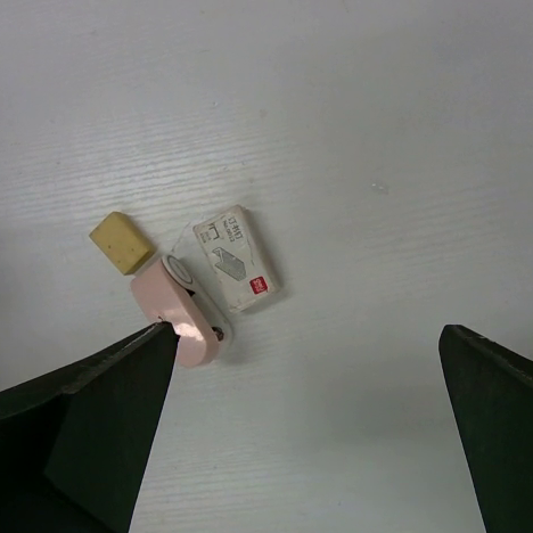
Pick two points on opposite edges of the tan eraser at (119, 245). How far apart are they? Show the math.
Real size ≈ 2.4 cm
Edge pixels: (107, 256), (138, 229)
Size in the image = √((138 - 107)² + (256 - 229)²) = 41 px
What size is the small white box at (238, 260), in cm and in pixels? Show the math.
Real size ≈ 5.3 cm
Edge pixels: (217, 215), (257, 301)
Size in the image = √((257 - 217)² + (301 - 215)²) = 95 px
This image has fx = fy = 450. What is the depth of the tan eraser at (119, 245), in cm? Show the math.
Depth = focal length × real size / size in the image = 450 × 2.4 / 41 = 26.3 cm
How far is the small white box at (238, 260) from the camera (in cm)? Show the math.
Depth = focal length × real size / size in the image = 450 × 5.3 / 95 = 25.1 cm
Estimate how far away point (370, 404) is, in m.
0.262
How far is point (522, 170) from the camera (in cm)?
25.2
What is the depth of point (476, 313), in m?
0.256
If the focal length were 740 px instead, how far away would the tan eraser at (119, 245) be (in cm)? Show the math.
Depth = focal length × real size / size in the image = 740 × 2.4 / 41 = 43.3 cm
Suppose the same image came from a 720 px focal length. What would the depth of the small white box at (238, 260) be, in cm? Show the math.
Depth = focal length × real size / size in the image = 720 × 5.3 / 95 = 40.2 cm
